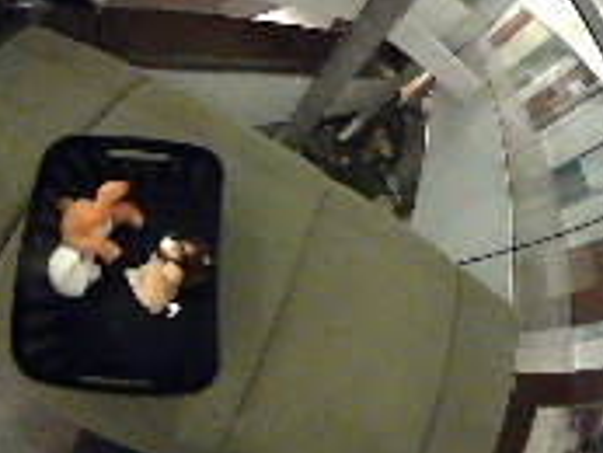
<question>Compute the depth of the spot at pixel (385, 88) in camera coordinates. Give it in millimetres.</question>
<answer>5551 millimetres.</answer>
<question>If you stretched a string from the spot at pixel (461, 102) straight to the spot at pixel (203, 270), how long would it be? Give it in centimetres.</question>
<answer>579.5 centimetres.</answer>
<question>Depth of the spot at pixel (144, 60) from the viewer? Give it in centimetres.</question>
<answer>308.6 centimetres.</answer>
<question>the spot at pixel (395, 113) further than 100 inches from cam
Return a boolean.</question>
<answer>True</answer>
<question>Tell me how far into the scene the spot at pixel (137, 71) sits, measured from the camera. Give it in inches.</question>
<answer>21.5 inches.</answer>
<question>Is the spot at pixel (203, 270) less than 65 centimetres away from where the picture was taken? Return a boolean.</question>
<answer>True</answer>
